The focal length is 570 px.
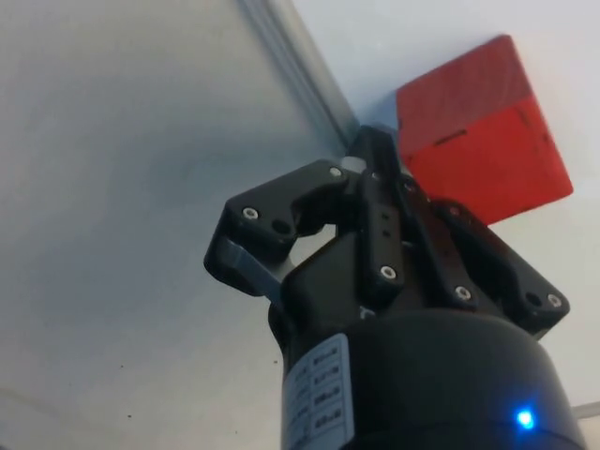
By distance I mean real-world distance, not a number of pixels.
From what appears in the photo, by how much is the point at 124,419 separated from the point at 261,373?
0.443 feet

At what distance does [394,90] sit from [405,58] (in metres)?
0.015

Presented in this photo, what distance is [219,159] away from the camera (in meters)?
0.292

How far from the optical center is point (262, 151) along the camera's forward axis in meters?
0.288

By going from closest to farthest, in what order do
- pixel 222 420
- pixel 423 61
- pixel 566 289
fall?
pixel 423 61 → pixel 566 289 → pixel 222 420

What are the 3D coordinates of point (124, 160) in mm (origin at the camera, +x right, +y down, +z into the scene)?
(-92, -38, 295)

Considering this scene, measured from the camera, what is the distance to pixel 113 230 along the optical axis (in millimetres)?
329

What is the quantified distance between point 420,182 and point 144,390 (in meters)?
0.310

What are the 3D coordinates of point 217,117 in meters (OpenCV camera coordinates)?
(-0.041, -0.057, 0.275)

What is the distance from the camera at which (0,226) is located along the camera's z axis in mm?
330

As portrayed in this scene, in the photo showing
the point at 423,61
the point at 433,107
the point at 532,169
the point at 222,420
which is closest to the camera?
the point at 532,169

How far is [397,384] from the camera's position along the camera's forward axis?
0.353 ft

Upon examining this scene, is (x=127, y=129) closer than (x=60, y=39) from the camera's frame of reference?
No

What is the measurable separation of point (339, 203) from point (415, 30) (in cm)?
9.0

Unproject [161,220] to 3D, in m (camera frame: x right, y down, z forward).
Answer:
(-0.079, -0.008, 0.323)

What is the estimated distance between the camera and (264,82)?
261 mm

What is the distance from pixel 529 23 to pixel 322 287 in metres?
0.158

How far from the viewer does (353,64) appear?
248 millimetres

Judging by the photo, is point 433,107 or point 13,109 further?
point 13,109

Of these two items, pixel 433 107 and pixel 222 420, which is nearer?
pixel 433 107

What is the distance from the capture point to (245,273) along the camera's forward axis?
0.526 ft

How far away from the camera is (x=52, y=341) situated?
404 mm
